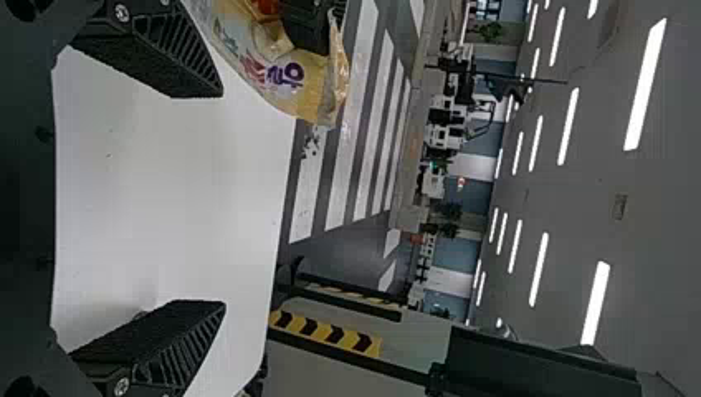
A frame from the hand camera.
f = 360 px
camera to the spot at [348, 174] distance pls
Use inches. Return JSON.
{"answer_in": 145.3}
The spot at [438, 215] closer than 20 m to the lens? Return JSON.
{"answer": true}
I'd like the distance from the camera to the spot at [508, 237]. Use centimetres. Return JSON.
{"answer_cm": 927.4}
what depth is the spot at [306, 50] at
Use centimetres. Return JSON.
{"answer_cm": 26.0}
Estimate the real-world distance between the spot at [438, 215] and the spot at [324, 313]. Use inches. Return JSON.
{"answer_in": 442.5}
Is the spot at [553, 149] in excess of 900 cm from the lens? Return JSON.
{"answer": false}
